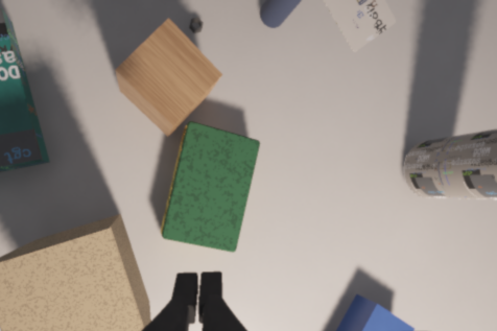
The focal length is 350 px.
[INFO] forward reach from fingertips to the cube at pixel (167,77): 4.2 inches
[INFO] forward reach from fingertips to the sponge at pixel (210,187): 4.6 inches
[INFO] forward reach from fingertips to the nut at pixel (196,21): 6.8 inches
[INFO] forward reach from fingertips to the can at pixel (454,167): 5.0 inches
